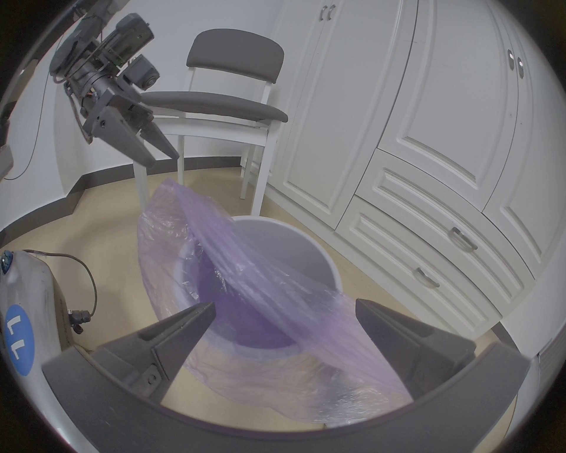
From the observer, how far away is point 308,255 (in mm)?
278

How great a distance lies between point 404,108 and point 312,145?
1.241 feet

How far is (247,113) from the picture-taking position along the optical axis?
27.7 cm

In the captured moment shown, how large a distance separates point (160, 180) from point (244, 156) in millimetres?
573

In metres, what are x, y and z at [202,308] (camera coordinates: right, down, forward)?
(-0.048, 0.048, 0.078)

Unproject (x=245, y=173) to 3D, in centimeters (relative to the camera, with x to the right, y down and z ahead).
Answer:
(-18.7, -26.9, 73.1)

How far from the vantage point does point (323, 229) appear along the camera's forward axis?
686mm

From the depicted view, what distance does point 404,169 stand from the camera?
0.386 meters

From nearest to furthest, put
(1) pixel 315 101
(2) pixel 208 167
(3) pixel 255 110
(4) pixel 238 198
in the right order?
1. (3) pixel 255 110
2. (1) pixel 315 101
3. (4) pixel 238 198
4. (2) pixel 208 167

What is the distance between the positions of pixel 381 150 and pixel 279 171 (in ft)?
1.658

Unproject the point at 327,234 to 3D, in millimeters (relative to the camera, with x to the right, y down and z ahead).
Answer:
(200, 31, 678)

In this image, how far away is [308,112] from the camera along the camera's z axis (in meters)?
0.563

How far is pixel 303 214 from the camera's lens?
751 millimetres

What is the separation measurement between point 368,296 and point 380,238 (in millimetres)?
218

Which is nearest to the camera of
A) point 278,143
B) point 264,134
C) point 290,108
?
point 264,134

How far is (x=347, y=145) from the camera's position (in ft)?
1.643

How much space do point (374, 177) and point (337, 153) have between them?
0.566ft

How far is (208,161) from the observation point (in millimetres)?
1030

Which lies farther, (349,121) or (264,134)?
(349,121)

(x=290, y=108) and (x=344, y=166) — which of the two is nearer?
(x=344, y=166)

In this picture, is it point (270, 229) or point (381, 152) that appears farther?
point (381, 152)

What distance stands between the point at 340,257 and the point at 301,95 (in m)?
0.744

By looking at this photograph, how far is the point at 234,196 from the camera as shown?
2.713ft
